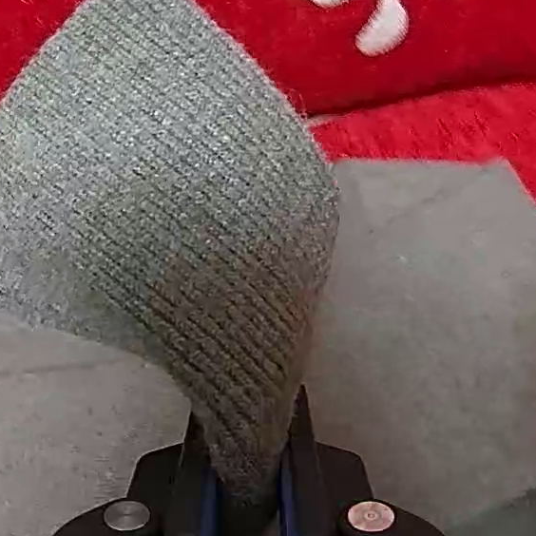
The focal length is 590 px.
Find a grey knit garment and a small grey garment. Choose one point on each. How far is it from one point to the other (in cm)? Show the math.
Grey knit garment: at (143, 200), depth ≈ 9.3 cm
Small grey garment: at (460, 358), depth ≈ 21.2 cm
Difference across the image ≈ 10.9 cm
Depth difference = 21.2 - 9.3 = 11.9 cm
Total distance = √(difference across the image² + depth difference²) = √(10.9² + 11.9²) = 16.1 cm
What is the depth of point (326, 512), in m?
0.080
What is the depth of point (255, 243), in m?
0.096
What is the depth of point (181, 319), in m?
0.091
